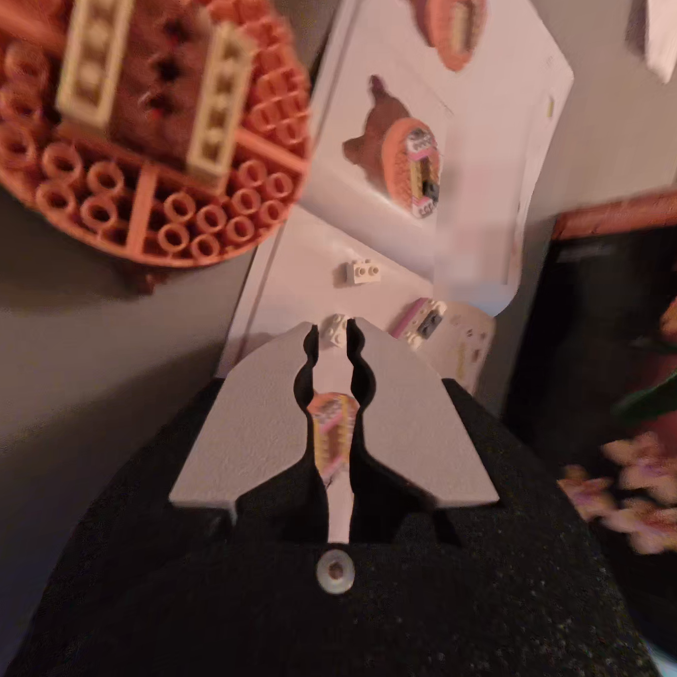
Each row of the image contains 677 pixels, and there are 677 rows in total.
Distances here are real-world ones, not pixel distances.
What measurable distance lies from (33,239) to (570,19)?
359mm

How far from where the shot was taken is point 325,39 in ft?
0.510

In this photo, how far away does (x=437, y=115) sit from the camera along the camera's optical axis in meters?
0.191

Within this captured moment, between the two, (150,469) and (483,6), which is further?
(483,6)

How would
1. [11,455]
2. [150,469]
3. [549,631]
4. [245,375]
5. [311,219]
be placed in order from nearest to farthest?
1. [549,631]
2. [150,469]
3. [245,375]
4. [11,455]
5. [311,219]

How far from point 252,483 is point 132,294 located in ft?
0.336

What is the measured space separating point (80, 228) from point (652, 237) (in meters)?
0.294

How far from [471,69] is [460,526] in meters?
0.249

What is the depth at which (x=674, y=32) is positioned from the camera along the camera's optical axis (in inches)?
12.05

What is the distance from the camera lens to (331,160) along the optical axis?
0.155m

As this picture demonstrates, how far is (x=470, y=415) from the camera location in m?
0.082

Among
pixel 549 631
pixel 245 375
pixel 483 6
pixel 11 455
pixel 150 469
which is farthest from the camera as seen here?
pixel 483 6

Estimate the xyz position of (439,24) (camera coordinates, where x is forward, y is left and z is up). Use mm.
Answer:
(185, -56, 173)

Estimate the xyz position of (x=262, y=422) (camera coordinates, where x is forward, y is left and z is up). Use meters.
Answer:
(0.079, 0.019, -0.021)

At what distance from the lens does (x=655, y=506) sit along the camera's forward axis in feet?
0.554

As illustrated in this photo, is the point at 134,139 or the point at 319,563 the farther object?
the point at 134,139

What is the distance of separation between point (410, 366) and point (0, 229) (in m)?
0.143

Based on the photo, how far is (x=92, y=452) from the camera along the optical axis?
0.418ft

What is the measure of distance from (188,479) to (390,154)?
176 mm

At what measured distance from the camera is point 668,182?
0.355 meters

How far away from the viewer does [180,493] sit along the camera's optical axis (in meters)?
0.063

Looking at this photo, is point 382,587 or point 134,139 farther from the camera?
point 134,139

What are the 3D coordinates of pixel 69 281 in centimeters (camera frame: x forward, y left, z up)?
(11.9, 9.9, 2.1)
